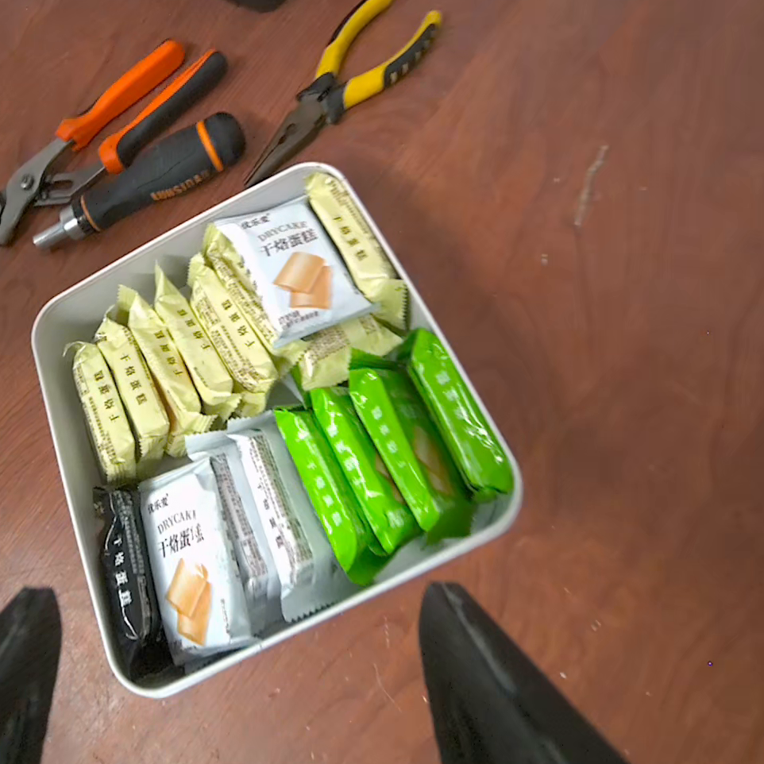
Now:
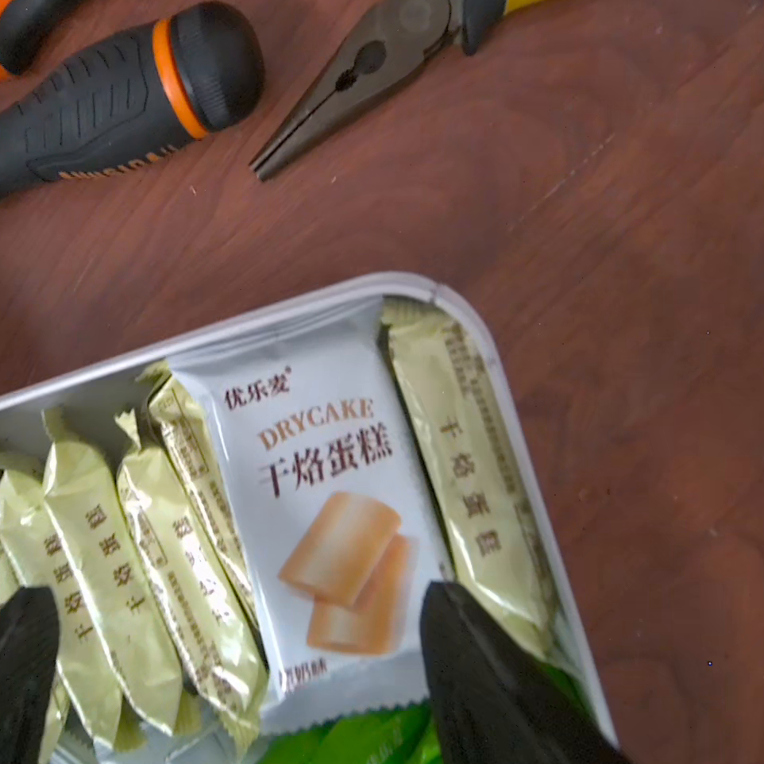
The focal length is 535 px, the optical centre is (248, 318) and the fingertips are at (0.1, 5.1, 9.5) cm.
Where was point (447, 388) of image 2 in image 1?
[333, 204]
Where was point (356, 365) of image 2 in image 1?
[297, 210]
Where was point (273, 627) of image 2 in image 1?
[273, 304]
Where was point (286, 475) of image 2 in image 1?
[271, 248]
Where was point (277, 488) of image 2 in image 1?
[268, 253]
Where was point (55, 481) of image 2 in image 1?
[162, 293]
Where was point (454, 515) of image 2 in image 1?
[347, 251]
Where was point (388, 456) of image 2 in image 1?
[315, 239]
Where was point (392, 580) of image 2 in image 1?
[324, 281]
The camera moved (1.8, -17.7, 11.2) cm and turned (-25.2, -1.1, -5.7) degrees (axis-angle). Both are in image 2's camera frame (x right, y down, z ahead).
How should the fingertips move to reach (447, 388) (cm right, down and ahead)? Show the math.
Match in image 1: (333, 204)
Lens distortion: small
Corrected for the turn = (333, 204) rotated by (25.2, 1.1, 5.7) degrees = (391, -76)
Parallax in y = -76 - 388 = -464 px
Pixels from centre = -76 - 318 = -394 px
Depth = (focal length * move down - pixels from centre * move ahead) / parallax = (535 * (-17.7) - (-394) * 11.2) / (-464) = (-9469.5 - (-4412.8)) / (-464) = -5056.7 / (-464) = 10.9 cm
Right of the camera = (x - centre x) * depth / focal length = (447 - 248) * 10.9 / 535 = 4.1 cm
Down from the camera = (y - centre y) * depth / focal length = (388 - 318) * 10.9 / 535 = 1.4 cm
From the fingertips = (right, down, depth) - fingertips = (4.1, 1.4, 10.9) - (0.1, 5.1, 9.5) = (4.0, -3.7, 1.4) cm
Between the fingers? no
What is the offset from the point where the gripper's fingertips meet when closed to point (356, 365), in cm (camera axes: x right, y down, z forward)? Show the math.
Match in image 1: (297, 210)
Lens distortion: small
Corrected for the turn = (297, 210) rotated by (25.2, 1.1, 5.7) degrees = (346, -72)
Parallax in y = -72 - 365 = -437 px
Pixels from centre = -72 - 318 = -390 px
Depth = (focal length * move down - pixels from centre * move ahead) / parallax = (535 * (-17.7) - (-390) * 11.2) / (-437) = (-9469.5 - (-4368)) / (-437) = -5101.5 / (-437) = 11.7 cm
Right of the camera = (x - centre x) * depth / focal length = (356 - 248) * 11.7 / 535 = 2.4 cm
Down from the camera = (y - centre y) * depth / focal length = (365 - 318) * 11.7 / 535 = 1.0 cm
From the fingertips = (right, down, depth) - fingertips = (2.4, 1.0, 11.7) - (0.1, 5.1, 9.5) = (2.3, -4.1, 2.2) cm
Between the fingers? no
